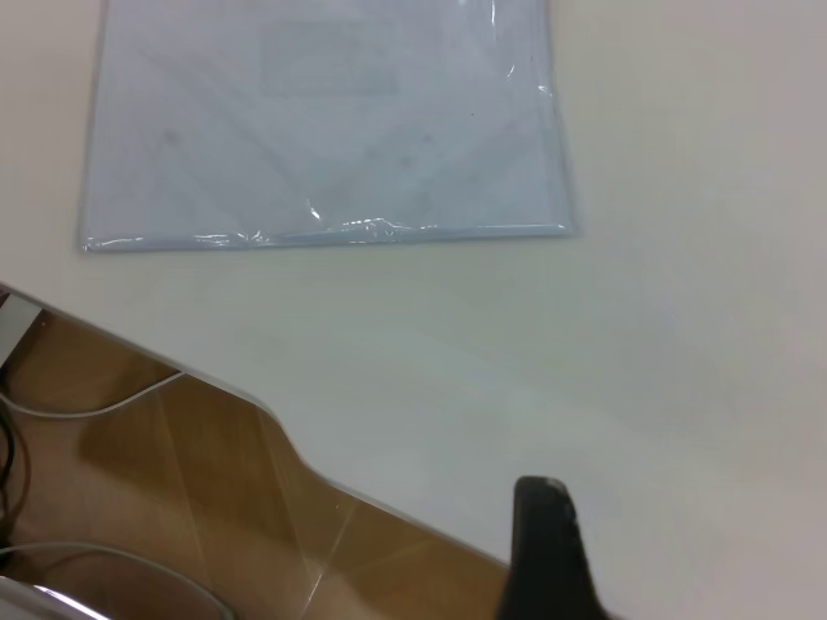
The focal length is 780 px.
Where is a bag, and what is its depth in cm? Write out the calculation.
Pixel: (323, 116)
Endpoints: (89, 125), (560, 125)
Size in pixels = 560 − 89 = 471 px
Actual size ≈ 31.8 cm
Distance from the camera = focal length × actual size / size in pixels = 780 × 31.8 / 471 = 52.7 cm
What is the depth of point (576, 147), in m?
0.532
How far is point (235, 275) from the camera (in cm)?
49.4
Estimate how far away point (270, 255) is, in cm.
50.0
